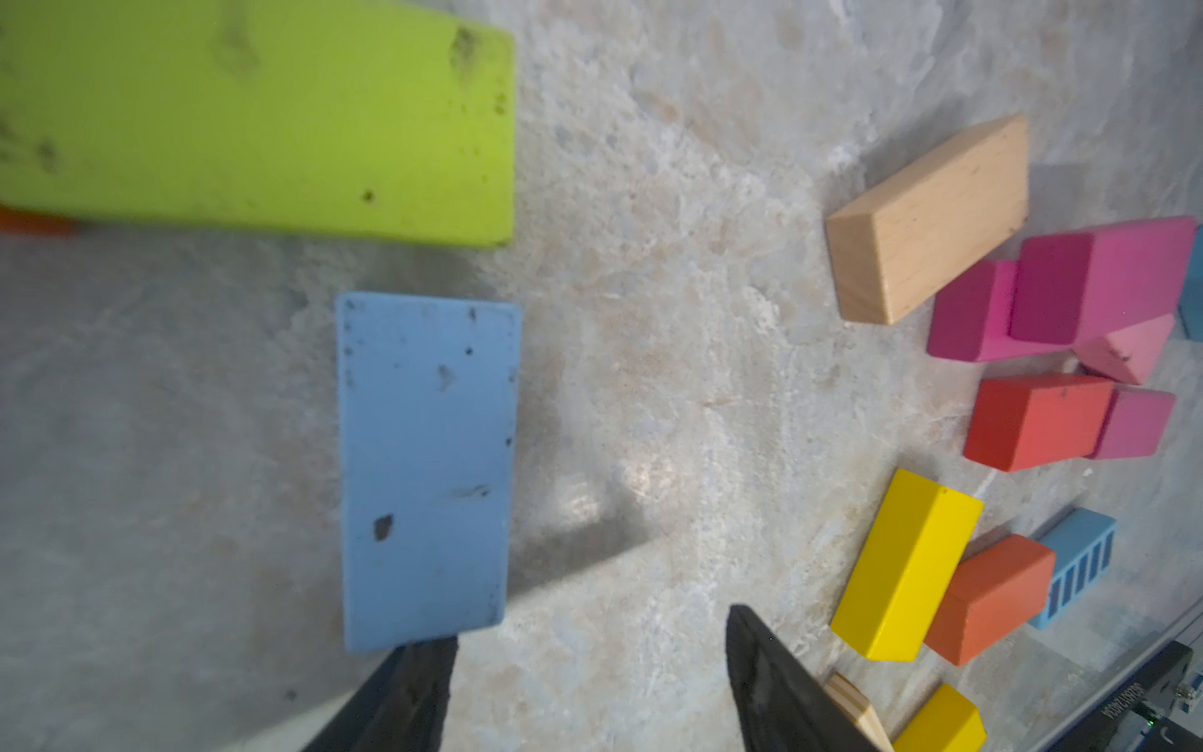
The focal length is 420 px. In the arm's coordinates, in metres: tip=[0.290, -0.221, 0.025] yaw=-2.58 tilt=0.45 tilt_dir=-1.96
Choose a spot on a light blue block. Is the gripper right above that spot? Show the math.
Light blue block: pixel (428, 353)
Going straight down, the gripper lands at: (573, 582)
Error right in the image ≈ -0.030 m
Error up in the image ≈ 0.059 m
Image right, in the arm's axes = (cos(yaw), sin(yaw)) = (cos(-2.58), sin(-2.58)) = (-0.846, -0.533)
Image up, in the arm's axes = (-sin(yaw), cos(yaw)) = (0.533, -0.846)
Move = error right × image right + error up × image up = -0.030 × (-0.846, -0.533) + 0.059 × (0.533, -0.846) = (0.057, -0.034) m
Goal = tip + move = (0.290, -0.221) + (0.057, -0.034) = (0.347, -0.255) m
Distance to move = √(0.057² + (-0.034)²) = 0.066 m
Lined up (within 0.02 m)? 0.066 ≥ 0.02, so no
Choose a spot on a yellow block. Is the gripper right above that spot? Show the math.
Yellow block: pixel (929, 515)
Going straight down, the gripper lands at: (573, 582)
Error right in the image ≈ 0.117 m
Error up in the image ≈ 0.001 m
Image right, in the arm's axes = (cos(yaw), sin(yaw)) = (cos(-2.58), sin(-2.58)) = (-0.846, -0.533)
Image up, in the arm's axes = (-sin(yaw), cos(yaw)) = (0.533, -0.846)
Move = error right × image right + error up × image up = 0.117 × (-0.846, -0.533) + 0.001 × (0.533, -0.846) = (-0.098, -0.063) m
Goal = tip + move = (0.290, -0.221) + (-0.098, -0.063) = (0.192, -0.284) m
Distance to move = √((-0.098)² + (-0.063)²) = 0.117 m
Lined up (within 0.02 m)? 0.117 ≥ 0.02, so no
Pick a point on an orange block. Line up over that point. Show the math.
Orange block: pixel (996, 596)
Going straight down, the gripper lands at: (573, 582)
Error right in the image ≈ 0.174 m
Error up in the image ≈ -0.045 m
Image right, in the arm's axes = (cos(yaw), sin(yaw)) = (cos(-2.58), sin(-2.58)) = (-0.846, -0.533)
Image up, in the arm's axes = (-sin(yaw), cos(yaw)) = (0.533, -0.846)
Move = error right × image right + error up × image up = 0.174 × (-0.846, -0.533) + (-0.045) × (0.533, -0.846) = (-0.171, -0.055) m
Goal = tip + move = (0.290, -0.221) + (-0.171, -0.055) = (0.119, -0.276) m
Distance to move = √((-0.171)² + (-0.055)²) = 0.180 m
Lined up to begin with (within 0.02 m)? 0.180 ≥ 0.02, so no
